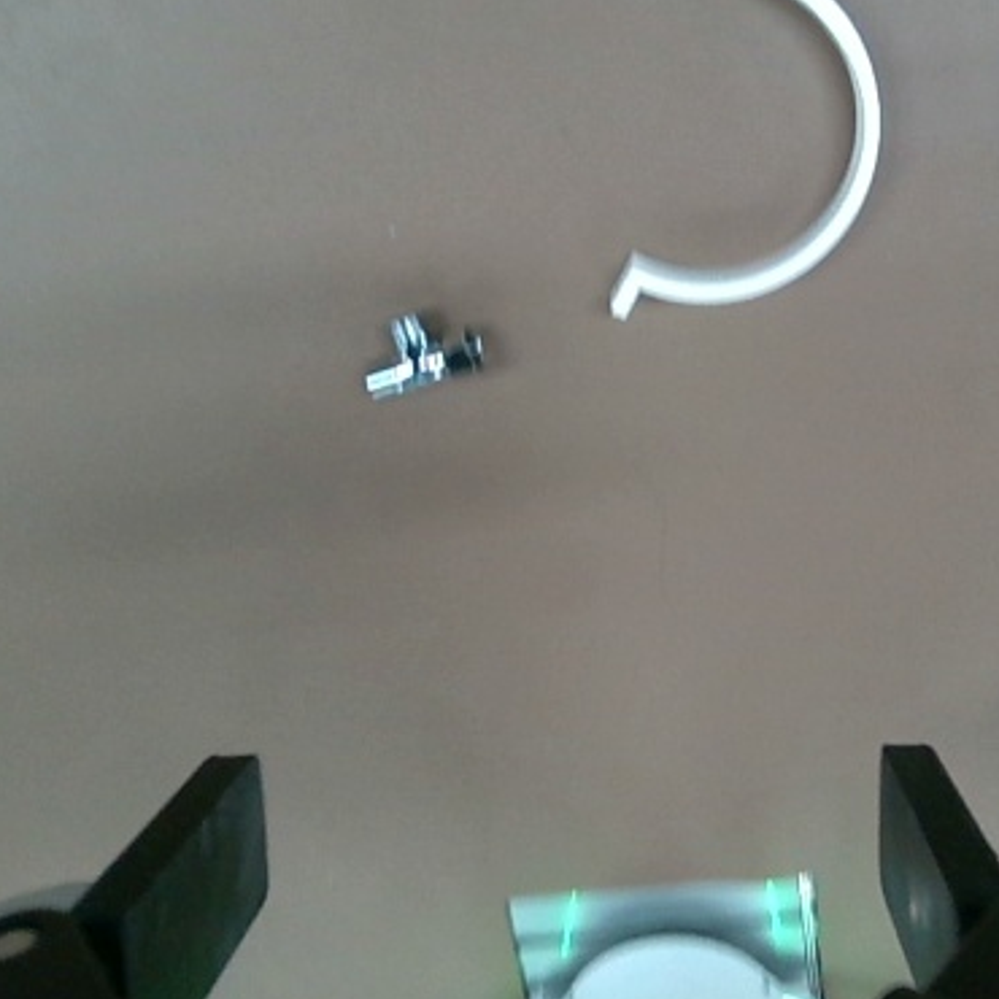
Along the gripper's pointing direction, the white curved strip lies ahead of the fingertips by 35.8 cm.
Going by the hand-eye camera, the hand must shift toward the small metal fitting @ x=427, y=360 up.
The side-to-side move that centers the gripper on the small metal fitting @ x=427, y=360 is 9.8 cm left.
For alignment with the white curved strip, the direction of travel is right.
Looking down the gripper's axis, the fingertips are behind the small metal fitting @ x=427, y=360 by 36.8 cm.
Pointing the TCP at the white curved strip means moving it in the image up.
